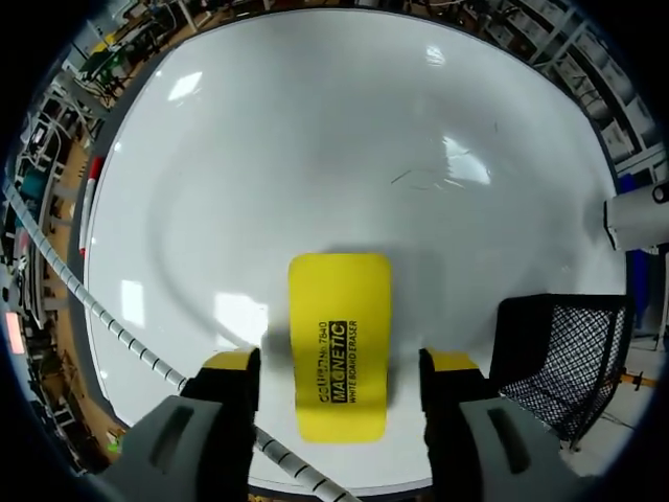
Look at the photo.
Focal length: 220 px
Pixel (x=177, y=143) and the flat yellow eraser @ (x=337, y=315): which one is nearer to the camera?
The flat yellow eraser @ (x=337, y=315).
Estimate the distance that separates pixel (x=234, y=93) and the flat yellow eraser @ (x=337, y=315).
206 mm.
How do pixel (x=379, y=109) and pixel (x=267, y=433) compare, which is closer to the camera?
Pixel (x=267, y=433).
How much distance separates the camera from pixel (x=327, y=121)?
140 mm.
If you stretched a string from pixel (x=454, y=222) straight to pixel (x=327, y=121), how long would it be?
115 mm.
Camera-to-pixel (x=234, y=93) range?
145 mm.
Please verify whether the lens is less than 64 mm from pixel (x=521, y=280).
No.
